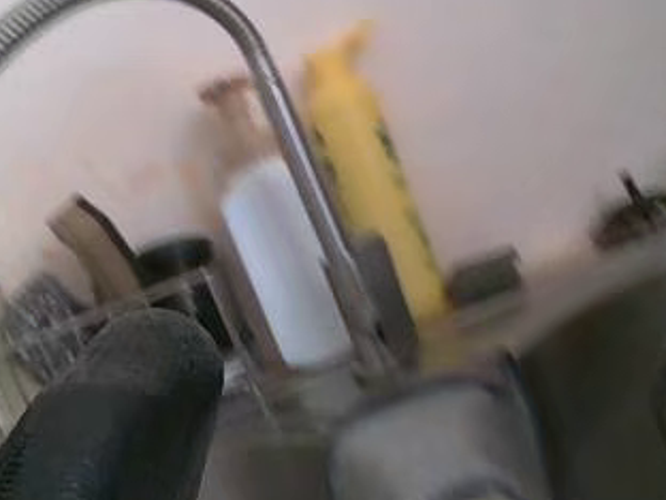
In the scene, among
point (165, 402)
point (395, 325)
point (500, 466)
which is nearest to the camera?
point (165, 402)

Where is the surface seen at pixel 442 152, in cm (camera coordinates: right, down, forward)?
(7.7, -6.7, 60.2)

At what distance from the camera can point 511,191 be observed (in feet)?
1.998

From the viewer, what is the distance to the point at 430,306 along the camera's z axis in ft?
1.875

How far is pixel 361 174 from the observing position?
0.556m

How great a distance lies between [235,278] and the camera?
22.03 inches

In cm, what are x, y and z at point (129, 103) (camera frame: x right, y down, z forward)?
(-13.5, -9.7, 58.7)

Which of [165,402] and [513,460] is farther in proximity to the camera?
[513,460]

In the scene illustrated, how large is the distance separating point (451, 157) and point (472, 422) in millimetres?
261

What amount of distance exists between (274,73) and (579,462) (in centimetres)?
26.3

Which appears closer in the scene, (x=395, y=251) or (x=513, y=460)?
(x=513, y=460)

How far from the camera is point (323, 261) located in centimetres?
49.8

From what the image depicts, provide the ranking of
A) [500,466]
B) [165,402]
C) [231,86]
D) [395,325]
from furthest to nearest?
[231,86], [395,325], [500,466], [165,402]

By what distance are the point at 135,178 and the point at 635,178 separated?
35.1cm

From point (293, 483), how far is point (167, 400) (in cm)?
39.4

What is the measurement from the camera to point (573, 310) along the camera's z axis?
19.69 inches

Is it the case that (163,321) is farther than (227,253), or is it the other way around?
(227,253)

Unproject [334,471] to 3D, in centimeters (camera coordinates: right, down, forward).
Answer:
(0.1, 10.9, 42.9)

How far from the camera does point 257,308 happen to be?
1.821 feet

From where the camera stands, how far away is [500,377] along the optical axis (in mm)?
435

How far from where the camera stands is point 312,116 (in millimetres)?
562

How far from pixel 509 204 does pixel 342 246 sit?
0.173 m

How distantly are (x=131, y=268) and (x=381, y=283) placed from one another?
0.505ft
